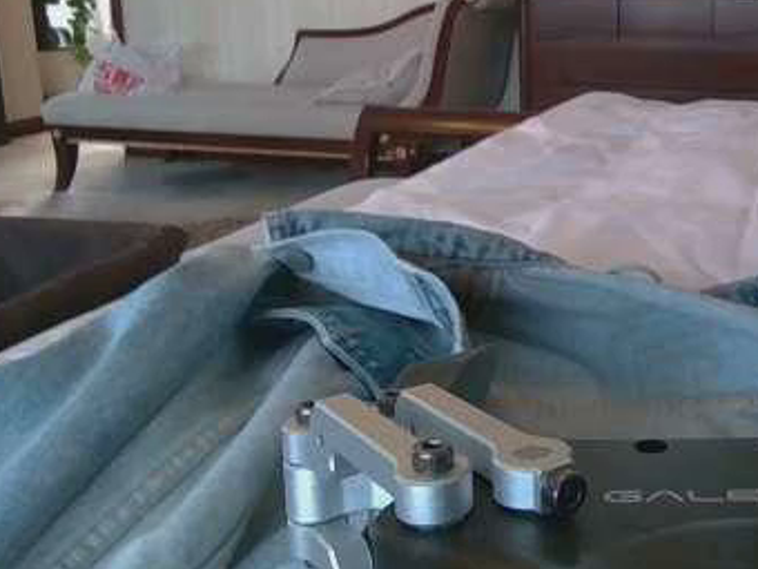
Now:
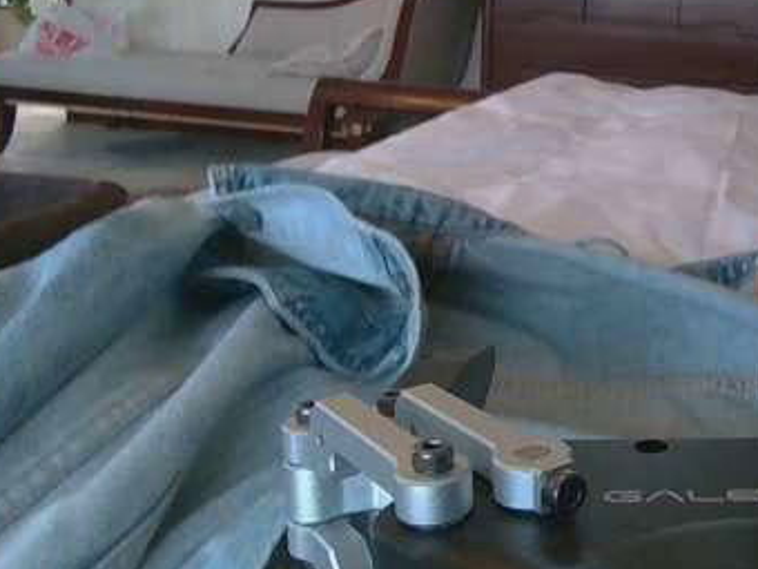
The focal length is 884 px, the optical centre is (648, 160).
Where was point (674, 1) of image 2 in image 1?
[707, 12]
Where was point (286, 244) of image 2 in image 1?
[337, 283]
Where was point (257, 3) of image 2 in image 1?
[301, 33]
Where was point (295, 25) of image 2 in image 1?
[338, 53]
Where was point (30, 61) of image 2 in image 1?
[89, 100]
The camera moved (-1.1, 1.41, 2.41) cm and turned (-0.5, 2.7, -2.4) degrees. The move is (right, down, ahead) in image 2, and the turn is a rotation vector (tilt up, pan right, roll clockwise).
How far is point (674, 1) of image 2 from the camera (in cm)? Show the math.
Match in image 1: (707, 12)
Lens distortion: small
With the camera's turn undone = (707, 12) rotated by (0.5, -2.7, 2.4) degrees = (672, 6)
Shift in y = 6 - 1 = 5 px, too small to triangulate
Depth by eye: about 327.2 cm
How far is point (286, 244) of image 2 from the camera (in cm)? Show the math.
Match in image 1: (337, 283)
Lens distortion: small
With the camera's turn undone = (337, 283) rotated by (0.5, -2.7, 2.4) degrees = (285, 263)
Shift in y = 263 - 244 = 19 px
Pixels from centre = 263 - 160 = 103 px
Depth = (focal length * move down - pixels from centre * move ahead) / shift = (884 * 1.41 - 103 * 2.41) / 19 = (1246.44 - 248.23) / 19 = 998.21 / 19 = 52.5 cm
